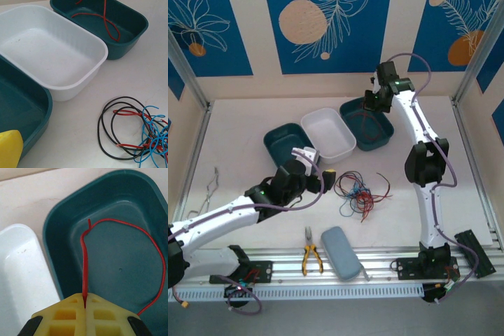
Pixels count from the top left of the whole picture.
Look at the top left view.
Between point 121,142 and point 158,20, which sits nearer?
point 121,142

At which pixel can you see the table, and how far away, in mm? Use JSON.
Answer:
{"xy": [166, 45], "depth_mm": 435}

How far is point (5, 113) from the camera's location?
0.929ft

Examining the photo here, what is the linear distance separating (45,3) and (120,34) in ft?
0.87

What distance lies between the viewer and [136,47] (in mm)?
416

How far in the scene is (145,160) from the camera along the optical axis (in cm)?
25.7

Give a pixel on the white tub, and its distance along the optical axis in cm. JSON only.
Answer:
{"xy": [84, 78], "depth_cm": 26.0}

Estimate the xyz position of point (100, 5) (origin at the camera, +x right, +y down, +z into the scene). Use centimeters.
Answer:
(5.0, -23.8, 45.8)

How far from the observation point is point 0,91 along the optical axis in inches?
12.03

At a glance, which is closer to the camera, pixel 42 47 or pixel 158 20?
pixel 42 47

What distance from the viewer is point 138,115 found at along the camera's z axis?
0.30 meters

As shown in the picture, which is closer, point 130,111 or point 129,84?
point 130,111

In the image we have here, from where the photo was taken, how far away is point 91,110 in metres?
0.30

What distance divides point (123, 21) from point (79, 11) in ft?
0.47

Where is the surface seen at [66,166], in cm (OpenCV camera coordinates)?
(-2.8, 12.9, 24.5)

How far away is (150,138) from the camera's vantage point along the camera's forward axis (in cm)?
26.2

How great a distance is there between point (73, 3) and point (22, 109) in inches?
13.60

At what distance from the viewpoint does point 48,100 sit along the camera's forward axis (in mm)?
235

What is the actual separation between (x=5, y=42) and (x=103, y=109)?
274 millimetres
